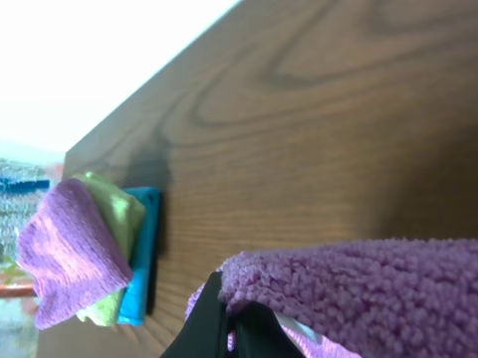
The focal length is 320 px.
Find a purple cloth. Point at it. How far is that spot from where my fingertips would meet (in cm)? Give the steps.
Where the fingertips would meet: at (226, 296), depth ≈ 9.5 cm
Purple cloth: at (72, 257), depth ≈ 32.9 cm
Ahead = object depth - fingertip depth = 32.9 - 9.5 = 23.4 cm
Right of the fingertips ≈ -15.8 cm
Down from the fingertips ≈ 4.6 cm
Distance = √(ahead² + right² + down²) = √(23.4² + (-15.8)² + 4.6²) = 28.6 cm
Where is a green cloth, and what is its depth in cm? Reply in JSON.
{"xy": [122, 210], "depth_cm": 33.8}
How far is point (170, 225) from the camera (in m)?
0.352
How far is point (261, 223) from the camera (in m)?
0.246
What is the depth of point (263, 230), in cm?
24.3
